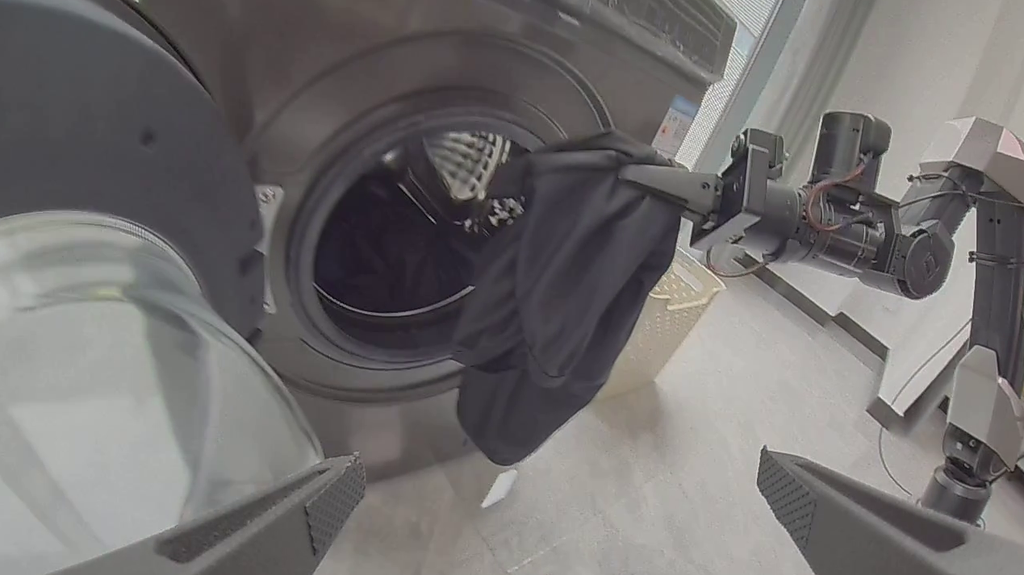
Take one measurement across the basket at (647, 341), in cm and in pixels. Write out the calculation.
Actual size ~ 44.7 cm
Edges: (605, 400), (703, 266)
Size in pixels = sqrt((703 - 605)**2 + (400 - 266)**2) = 166 px
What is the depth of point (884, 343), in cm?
208.2
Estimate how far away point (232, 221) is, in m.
0.22
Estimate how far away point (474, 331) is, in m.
0.34
